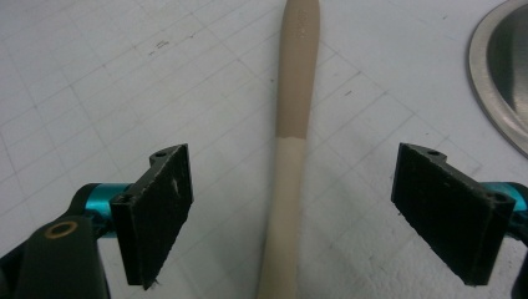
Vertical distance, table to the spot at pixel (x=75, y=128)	0.0cm.
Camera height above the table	13.0cm.
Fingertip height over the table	2.5cm.
